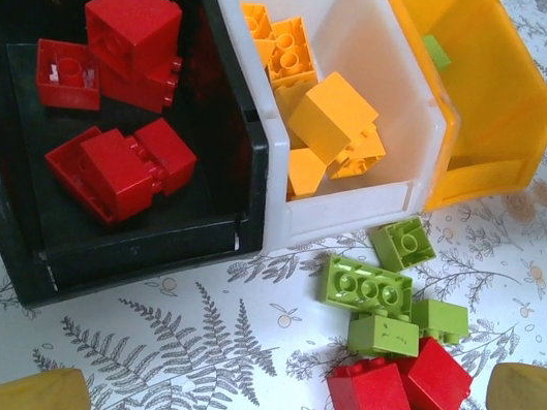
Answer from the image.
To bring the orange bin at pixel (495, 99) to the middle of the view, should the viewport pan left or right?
right
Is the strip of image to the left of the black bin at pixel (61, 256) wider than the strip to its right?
no
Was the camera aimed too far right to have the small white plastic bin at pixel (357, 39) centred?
no
